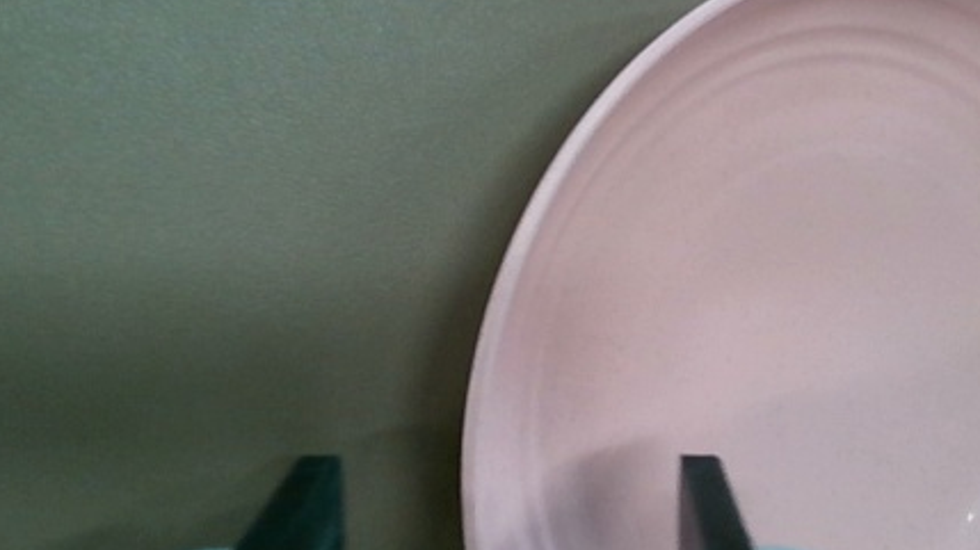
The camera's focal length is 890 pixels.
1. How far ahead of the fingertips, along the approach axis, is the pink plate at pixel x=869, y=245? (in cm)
Close to 4.6 centimeters.
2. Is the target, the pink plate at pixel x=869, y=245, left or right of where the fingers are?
Right, that's it.
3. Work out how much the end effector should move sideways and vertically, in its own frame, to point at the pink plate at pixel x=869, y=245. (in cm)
Shift 8.1 centimeters to the right and 3.9 centimeters up.
